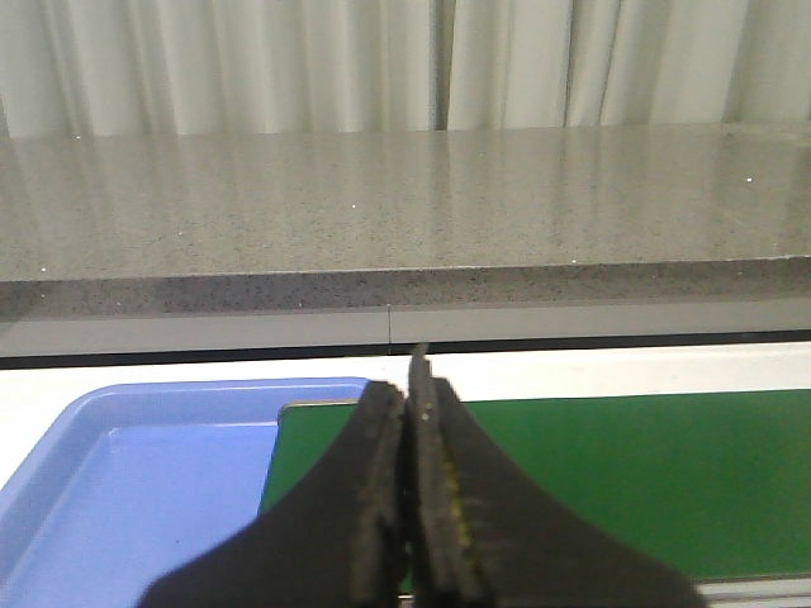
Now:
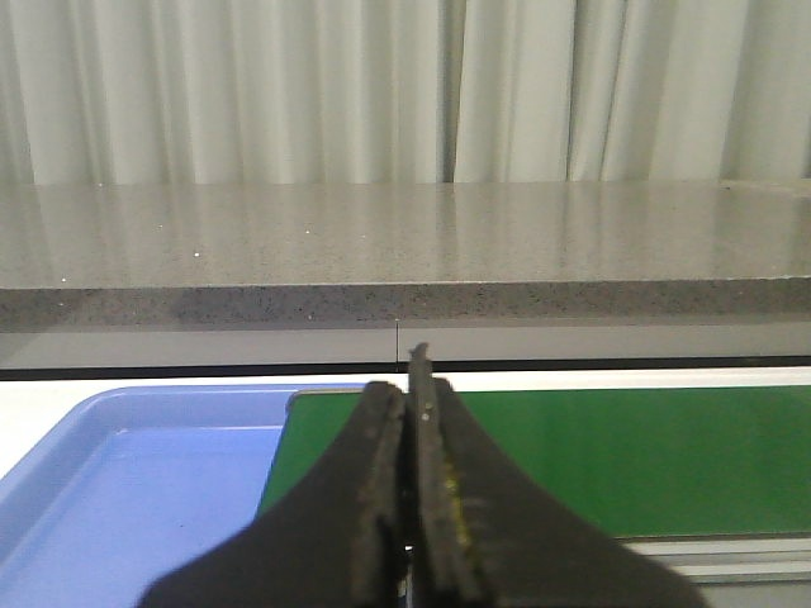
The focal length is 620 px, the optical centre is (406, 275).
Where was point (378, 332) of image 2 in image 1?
[370, 317]
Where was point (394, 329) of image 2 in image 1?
[386, 313]
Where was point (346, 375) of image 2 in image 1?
[340, 359]
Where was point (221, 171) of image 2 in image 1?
[203, 121]
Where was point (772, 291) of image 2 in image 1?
[772, 271]
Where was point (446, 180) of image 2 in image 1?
[439, 127]
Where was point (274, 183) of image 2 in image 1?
[259, 132]
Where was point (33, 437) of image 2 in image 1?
[25, 439]
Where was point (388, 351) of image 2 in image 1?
[380, 333]
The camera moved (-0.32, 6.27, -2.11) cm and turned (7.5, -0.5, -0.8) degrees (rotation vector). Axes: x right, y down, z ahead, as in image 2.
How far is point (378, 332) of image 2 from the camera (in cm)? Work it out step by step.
In image 1: (370, 317)
Lens distortion: small
With the camera's turn undone = (370, 317) rotated by (-7.5, 0.5, 0.8) degrees = (374, 399)
Parallax in y = 399 - 332 = 67 px
Pixels from centre = 399 - 275 = 124 px
Depth = (focal length * move down - pixels from centre * move ahead) / parallax = (620 * 6.27 - 124 * (-2.11)) / 67 = (3887.4 - (-261.64)) / 67 = 4149.04 / 67 = 61.9 cm
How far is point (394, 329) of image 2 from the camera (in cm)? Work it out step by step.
In image 1: (386, 313)
Lens distortion: small
With the camera's turn undone = (386, 313) rotated by (-7.5, 0.5, 0.8) degrees = (390, 395)
Parallax in y = 395 - 329 = 66 px
Pixels from centre = 395 - 275 = 120 px
Depth = (focal length * move down - pixels from centre * move ahead) / parallax = (620 * 6.27 - 120 * (-2.11)) / 66 = (3887.4 - (-253.2)) / 66 = 4140.6 / 66 = 62.7 cm
